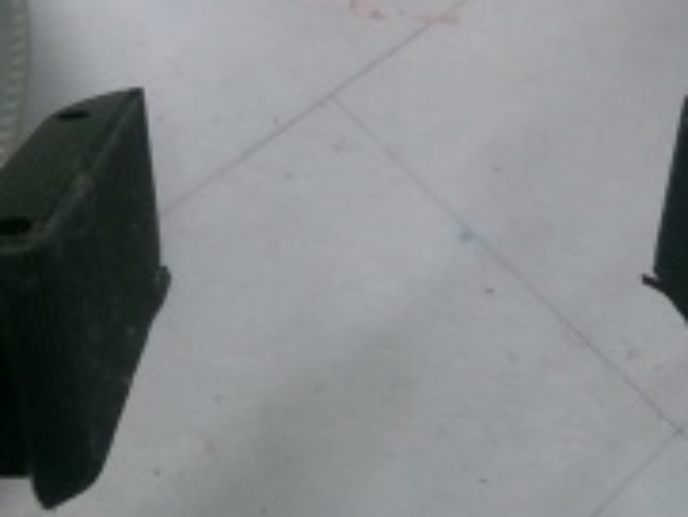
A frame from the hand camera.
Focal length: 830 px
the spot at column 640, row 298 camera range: 14.7 cm
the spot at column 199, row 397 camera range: 14.6 cm
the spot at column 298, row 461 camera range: 14.0 cm
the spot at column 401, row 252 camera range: 15.5 cm
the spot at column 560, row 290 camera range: 14.9 cm
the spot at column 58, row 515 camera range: 13.8 cm
